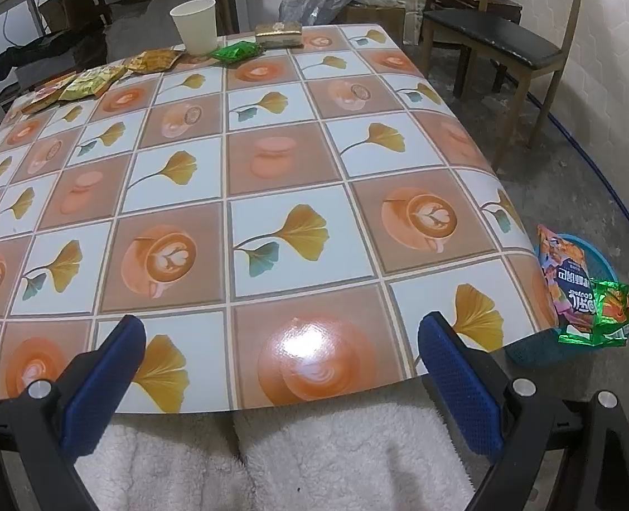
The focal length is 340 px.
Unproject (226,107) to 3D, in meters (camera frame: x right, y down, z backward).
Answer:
(-0.101, -0.171, -0.361)

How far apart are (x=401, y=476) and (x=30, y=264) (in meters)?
0.336

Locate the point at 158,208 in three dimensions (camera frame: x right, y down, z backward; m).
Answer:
(-0.132, -0.038, -0.267)

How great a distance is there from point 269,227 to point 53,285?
7.39 inches

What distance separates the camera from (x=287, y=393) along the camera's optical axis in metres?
0.184

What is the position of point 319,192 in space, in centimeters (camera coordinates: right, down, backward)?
(0.4, -5.1, -27.4)

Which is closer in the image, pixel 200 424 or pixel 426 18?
pixel 200 424

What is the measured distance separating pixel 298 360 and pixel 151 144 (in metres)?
0.276

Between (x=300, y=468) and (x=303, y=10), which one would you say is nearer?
(x=300, y=468)

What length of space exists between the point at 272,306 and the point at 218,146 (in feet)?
0.601

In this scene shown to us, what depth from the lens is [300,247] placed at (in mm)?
243

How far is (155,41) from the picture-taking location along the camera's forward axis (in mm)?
1169

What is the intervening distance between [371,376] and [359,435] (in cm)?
4.1

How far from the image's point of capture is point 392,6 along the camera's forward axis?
124.5 cm

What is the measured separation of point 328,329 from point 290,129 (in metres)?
0.215

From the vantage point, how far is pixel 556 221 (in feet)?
2.856

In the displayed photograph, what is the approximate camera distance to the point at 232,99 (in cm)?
37.2

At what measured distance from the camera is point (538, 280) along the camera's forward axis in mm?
234

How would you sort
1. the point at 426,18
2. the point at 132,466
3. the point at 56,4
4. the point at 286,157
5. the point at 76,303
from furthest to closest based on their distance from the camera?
the point at 56,4 → the point at 426,18 → the point at 286,157 → the point at 76,303 → the point at 132,466

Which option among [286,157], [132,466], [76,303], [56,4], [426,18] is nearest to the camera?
[132,466]

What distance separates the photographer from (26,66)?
0.830 metres

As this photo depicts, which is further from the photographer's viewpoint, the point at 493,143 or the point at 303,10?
the point at 303,10

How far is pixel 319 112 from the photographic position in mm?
347
